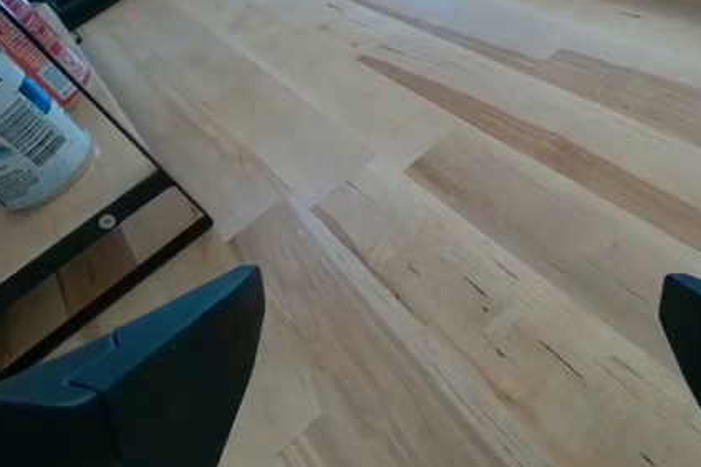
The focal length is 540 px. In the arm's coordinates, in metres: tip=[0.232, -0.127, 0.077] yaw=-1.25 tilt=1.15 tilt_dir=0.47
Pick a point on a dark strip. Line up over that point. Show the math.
Dark strip: at (146, 267)
Where the gripper would land: (547, 450)
Offset right in the image ~ -0.196 m
Offset up in the image ~ 0.116 m
Image right, in the arm's axes = (cos(yaw), sin(yaw)) = (cos(-1.25), sin(-1.25)) = (0.315, -0.949)
Image up, in the arm's axes = (-sin(yaw), cos(yaw)) = (0.949, 0.315)
Move = offset right * image right + offset up * image up = -0.196 * (0.315, -0.949) + 0.116 * (0.949, 0.315) = (0.048, 0.223) m
New position = tip + move = (0.232, -0.127) + (0.048, 0.223) = (0.280, 0.096) m
Distance to move = sqrt(0.048**2 + 0.223**2) = 0.228 m
Already lined up (within 0.02 m)? 0.228 >= 0.02, so no
